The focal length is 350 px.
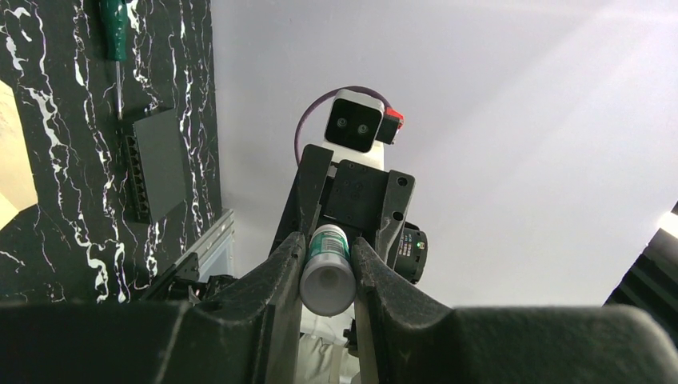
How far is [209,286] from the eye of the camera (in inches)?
24.41

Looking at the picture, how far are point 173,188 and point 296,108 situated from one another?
1.054 ft

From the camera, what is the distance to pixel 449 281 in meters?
0.871

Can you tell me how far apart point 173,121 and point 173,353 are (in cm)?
58.3

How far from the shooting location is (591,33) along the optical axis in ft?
2.061

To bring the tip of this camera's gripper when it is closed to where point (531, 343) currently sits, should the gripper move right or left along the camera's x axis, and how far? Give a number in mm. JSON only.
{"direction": "right", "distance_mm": 20}

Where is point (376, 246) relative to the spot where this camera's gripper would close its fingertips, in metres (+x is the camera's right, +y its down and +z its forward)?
(0.030, 0.014, 0.066)

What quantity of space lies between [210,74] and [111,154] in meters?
0.315

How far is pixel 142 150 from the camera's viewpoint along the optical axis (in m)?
0.482

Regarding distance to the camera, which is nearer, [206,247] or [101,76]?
[101,76]

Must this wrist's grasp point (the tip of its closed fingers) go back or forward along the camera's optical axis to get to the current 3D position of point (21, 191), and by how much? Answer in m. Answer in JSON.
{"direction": "forward", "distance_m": 0.182}

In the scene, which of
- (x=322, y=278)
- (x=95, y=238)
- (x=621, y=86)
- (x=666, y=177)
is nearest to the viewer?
(x=322, y=278)

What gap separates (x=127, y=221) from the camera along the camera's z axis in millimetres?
505

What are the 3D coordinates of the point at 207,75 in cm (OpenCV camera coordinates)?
(-25.3, -24.1, 69.3)

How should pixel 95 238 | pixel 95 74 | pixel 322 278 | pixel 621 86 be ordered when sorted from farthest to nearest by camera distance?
pixel 621 86, pixel 95 238, pixel 95 74, pixel 322 278

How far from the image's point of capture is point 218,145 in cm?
79.6

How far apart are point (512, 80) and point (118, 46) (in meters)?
0.674

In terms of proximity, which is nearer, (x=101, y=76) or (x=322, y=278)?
(x=322, y=278)

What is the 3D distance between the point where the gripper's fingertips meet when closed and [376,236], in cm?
8.1

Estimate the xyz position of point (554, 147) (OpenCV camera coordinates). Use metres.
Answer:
(0.462, -0.099, 0.713)

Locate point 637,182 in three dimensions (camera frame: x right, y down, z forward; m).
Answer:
(0.640, -0.028, 0.716)

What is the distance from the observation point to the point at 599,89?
659mm

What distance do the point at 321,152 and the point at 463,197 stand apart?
23.79 inches

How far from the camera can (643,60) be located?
62.9 centimetres

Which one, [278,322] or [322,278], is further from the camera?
[322,278]

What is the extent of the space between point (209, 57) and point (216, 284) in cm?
44.4

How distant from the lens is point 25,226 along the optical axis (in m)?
0.351
